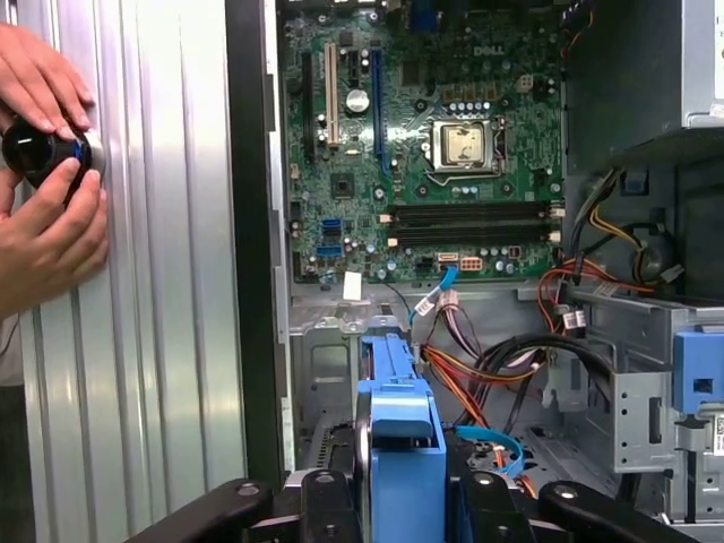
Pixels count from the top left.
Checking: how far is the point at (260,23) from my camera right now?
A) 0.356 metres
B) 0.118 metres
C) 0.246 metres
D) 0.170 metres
C)
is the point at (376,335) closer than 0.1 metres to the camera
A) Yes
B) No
B)
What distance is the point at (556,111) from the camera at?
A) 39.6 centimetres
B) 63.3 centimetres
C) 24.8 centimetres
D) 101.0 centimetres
A)
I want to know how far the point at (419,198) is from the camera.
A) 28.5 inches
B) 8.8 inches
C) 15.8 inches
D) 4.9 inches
C)
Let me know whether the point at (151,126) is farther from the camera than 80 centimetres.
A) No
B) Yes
A)
